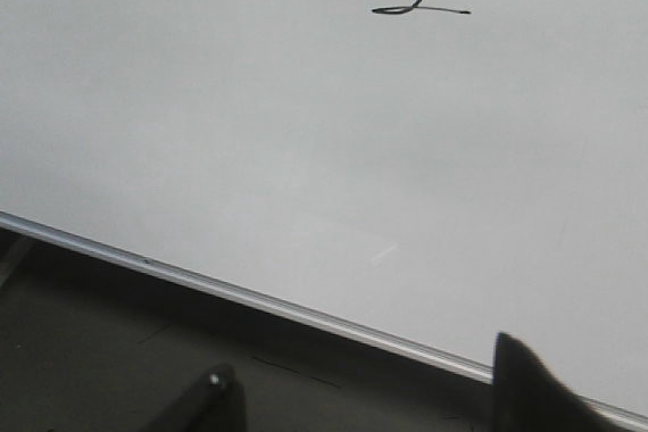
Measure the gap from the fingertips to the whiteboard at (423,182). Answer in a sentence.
The distance separating the whiteboard from the fingertips is 34.3 cm.

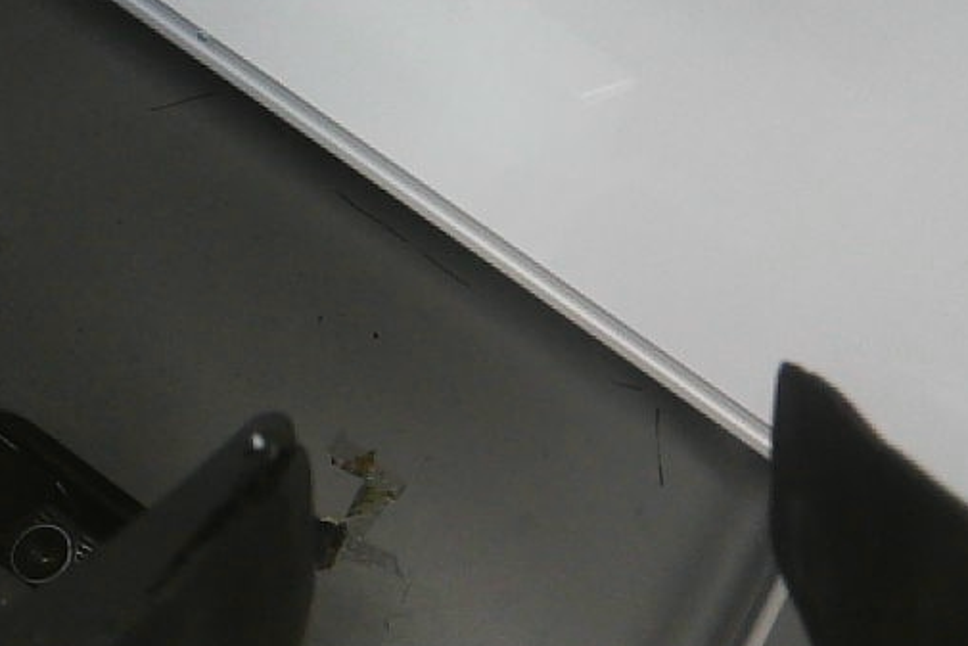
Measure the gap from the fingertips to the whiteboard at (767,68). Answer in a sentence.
The distance separating the whiteboard from the fingertips is 29.3 cm.

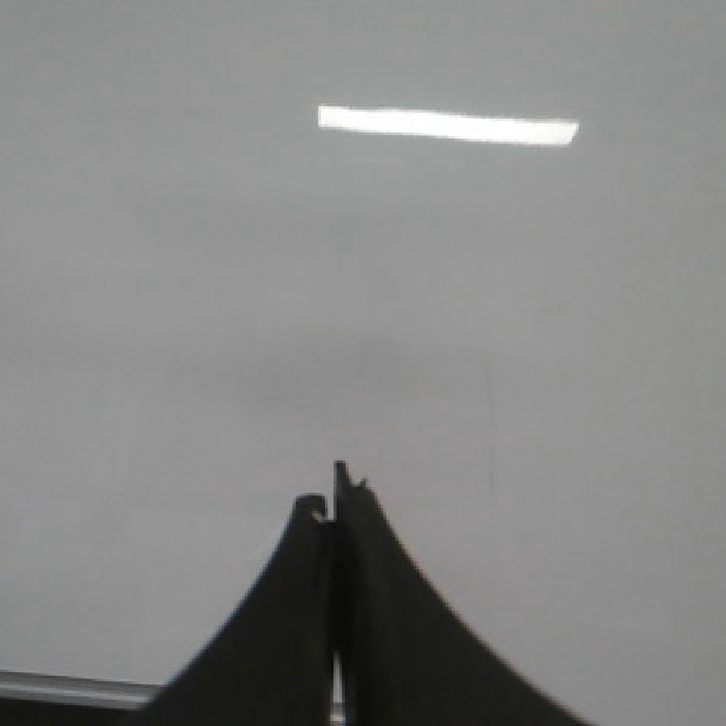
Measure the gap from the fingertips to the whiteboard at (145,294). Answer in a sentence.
The distance separating the whiteboard from the fingertips is 29.7 cm.

